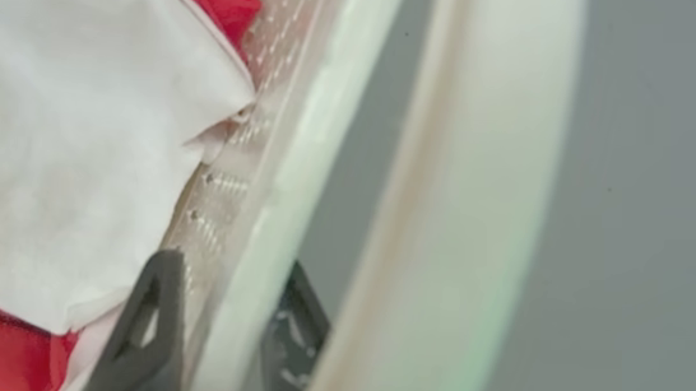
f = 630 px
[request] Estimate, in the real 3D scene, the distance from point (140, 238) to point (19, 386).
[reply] about 62 millimeters
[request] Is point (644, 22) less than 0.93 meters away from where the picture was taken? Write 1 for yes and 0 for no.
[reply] 1
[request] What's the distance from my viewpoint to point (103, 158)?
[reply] about 189 millimeters
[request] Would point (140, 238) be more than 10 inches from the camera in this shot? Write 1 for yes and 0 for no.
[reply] 0
